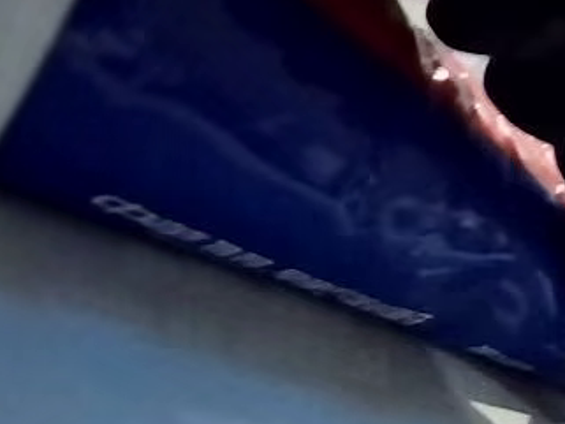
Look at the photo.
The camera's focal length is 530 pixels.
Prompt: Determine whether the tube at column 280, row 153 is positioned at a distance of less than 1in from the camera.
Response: no

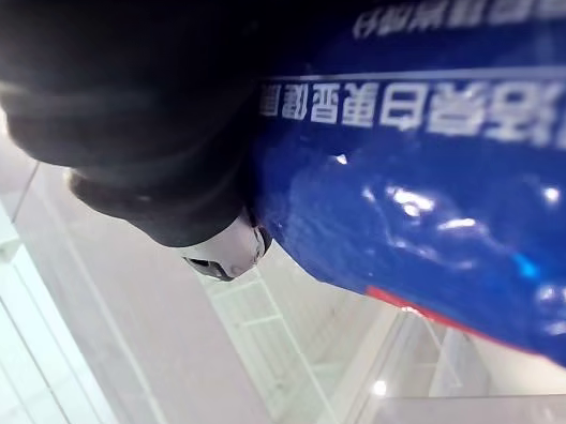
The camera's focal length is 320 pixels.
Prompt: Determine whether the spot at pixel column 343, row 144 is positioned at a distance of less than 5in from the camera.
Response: yes

